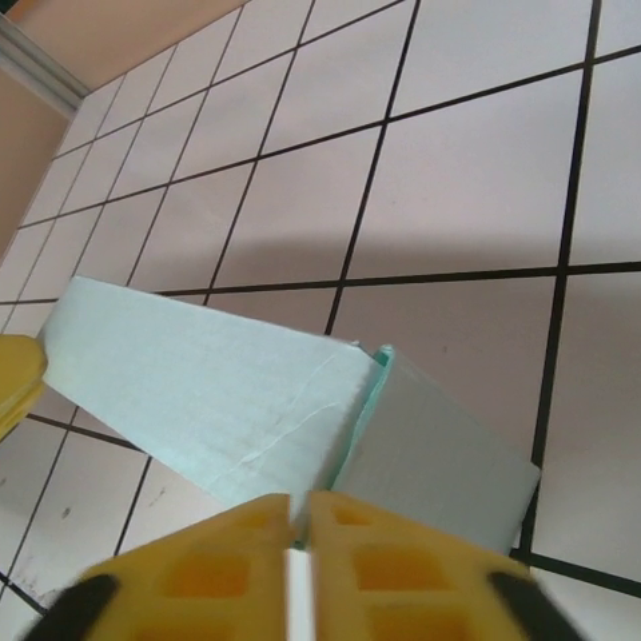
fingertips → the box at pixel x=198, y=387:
48 mm
